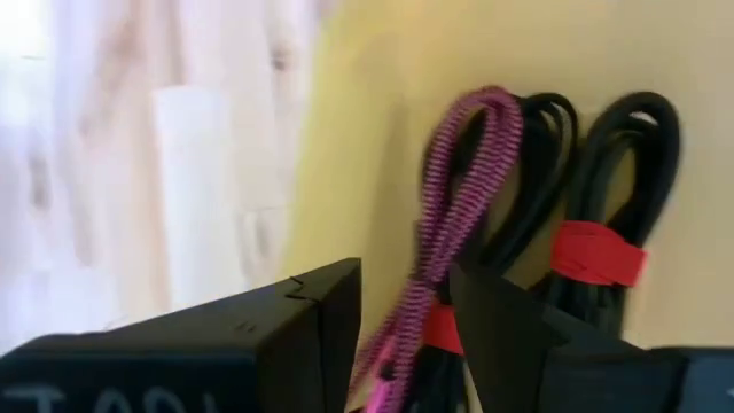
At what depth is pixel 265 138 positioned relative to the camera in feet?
0.587

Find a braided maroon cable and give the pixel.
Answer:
[452,218]

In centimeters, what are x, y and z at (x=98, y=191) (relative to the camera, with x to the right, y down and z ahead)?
(-14.9, -1.0, 20.1)

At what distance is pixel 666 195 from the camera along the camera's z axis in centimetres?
12.8

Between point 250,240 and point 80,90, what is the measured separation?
135 millimetres

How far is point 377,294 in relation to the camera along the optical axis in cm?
16.5

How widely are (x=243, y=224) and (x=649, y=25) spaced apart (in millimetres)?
191

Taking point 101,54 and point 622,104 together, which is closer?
point 622,104

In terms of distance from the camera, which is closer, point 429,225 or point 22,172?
point 429,225

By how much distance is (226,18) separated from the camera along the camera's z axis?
18.6cm

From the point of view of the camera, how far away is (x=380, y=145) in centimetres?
16.6

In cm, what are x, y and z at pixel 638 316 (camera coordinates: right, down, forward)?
(10.3, 4.1, 14.1)

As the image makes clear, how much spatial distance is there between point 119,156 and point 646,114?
0.796 ft

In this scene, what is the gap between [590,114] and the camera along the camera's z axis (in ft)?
0.482

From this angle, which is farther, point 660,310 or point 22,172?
point 22,172

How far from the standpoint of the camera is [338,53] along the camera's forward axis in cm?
17.2

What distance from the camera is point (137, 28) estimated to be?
198mm
